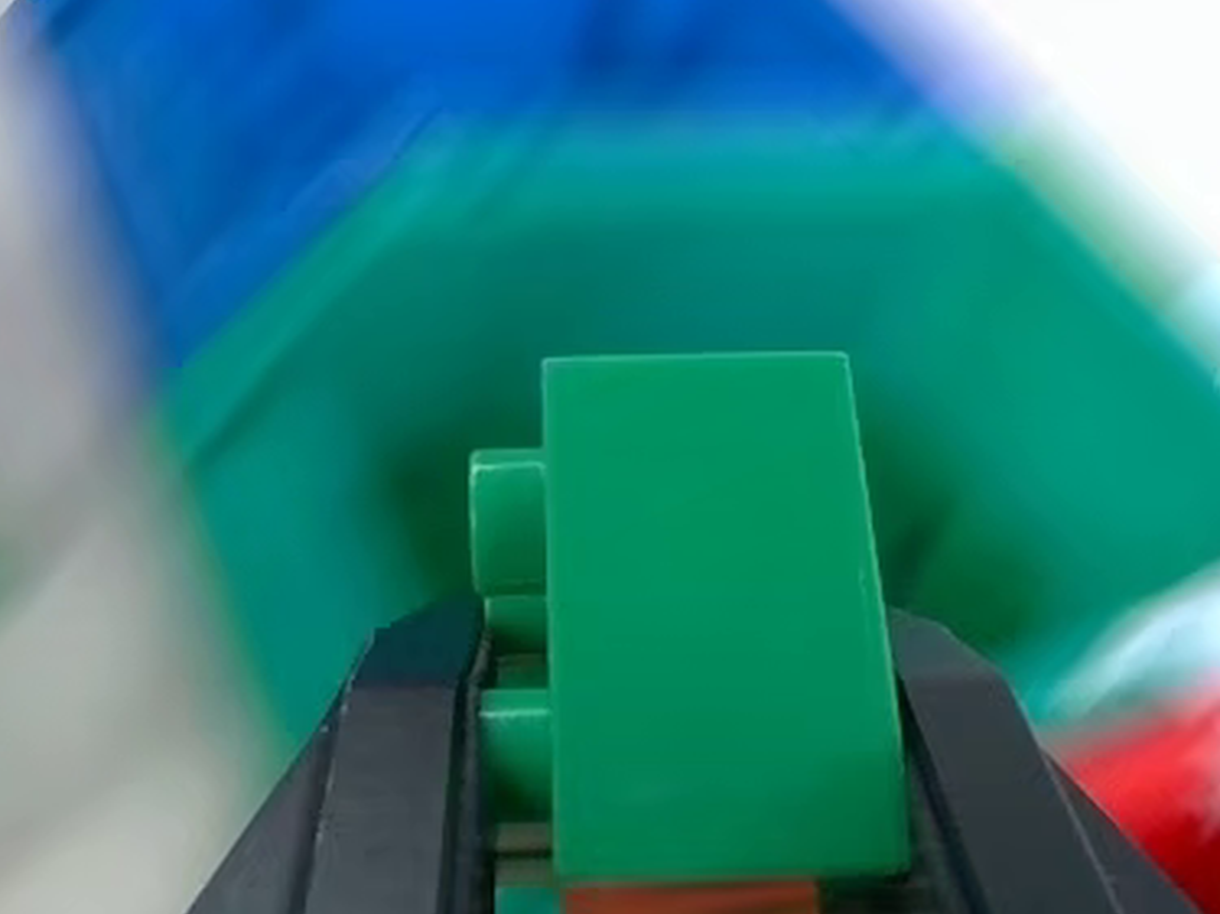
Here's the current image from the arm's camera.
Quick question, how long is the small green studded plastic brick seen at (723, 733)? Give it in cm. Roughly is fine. Best guess, 3 cm.
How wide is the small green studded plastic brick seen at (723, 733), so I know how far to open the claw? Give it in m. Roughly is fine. I'd estimate 0.02 m.
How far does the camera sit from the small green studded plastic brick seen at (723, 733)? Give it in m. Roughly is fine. Close to 0.07 m.
